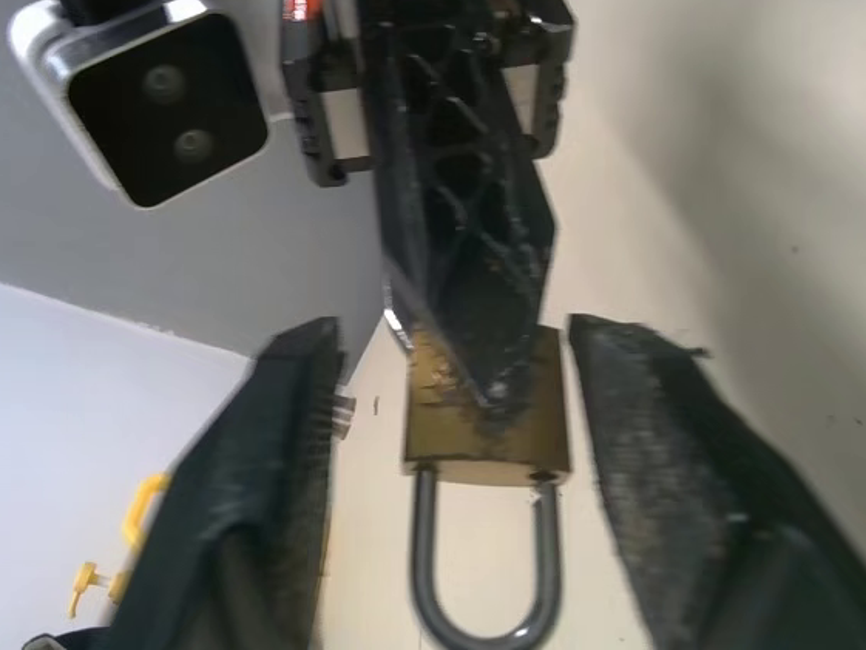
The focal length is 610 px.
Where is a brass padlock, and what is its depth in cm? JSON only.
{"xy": [459, 442], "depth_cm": 8.7}
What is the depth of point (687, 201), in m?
0.244
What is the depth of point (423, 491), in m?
0.094
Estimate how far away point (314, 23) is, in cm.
12.1
